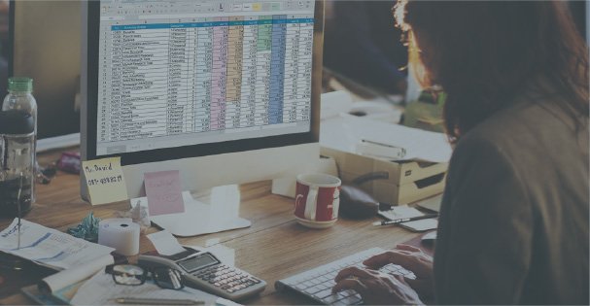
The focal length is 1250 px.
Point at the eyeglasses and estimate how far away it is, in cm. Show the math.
Position in the image: (144, 274)
Edge pixels: (105, 271), (181, 280)
Span in pixels = sqrt((181 - 105)**2 + (280 - 271)**2) = 77 px
Actual span ~ 11.0 cm
Distance from the camera = focal length * actual span / span in pixels = 1250 * 11.0 / 77 = 178.6 cm
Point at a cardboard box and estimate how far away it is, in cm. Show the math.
Position in the image: (390, 177)
Edge pixels: (322, 154), (443, 187)
Span in pixels = sqrt((443 - 322)**2 + (187 - 154)**2) = 125 px
Actual span ~ 23.3 cm
Distance from the camera = focal length * actual span / span in pixels = 1250 * 23.3 / 125 = 233.0 cm
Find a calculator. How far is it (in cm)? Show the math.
Position in the image: (207, 273)
Edge pixels: (140, 255), (263, 289)
Span in pixels = sqrt((263 - 140)**2 + (289 - 255)**2) = 128 px
Actual span ~ 19.1 cm
Distance from the camera = focal length * actual span / span in pixels = 1250 * 19.1 / 128 = 186.5 cm
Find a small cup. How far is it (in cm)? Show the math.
Position in the image: (317, 200)
Edge pixels: (315, 227), (319, 174)
Span in pixels = sqrt((319 - 315)**2 + (227 - 174)**2) = 53 px
Actual span ~ 9.2 cm
Distance from the camera = focal length * actual span / span in pixels = 1250 * 9.2 / 53 = 217.0 cm
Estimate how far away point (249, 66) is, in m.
2.08
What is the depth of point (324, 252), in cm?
203.3
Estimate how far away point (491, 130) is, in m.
1.61
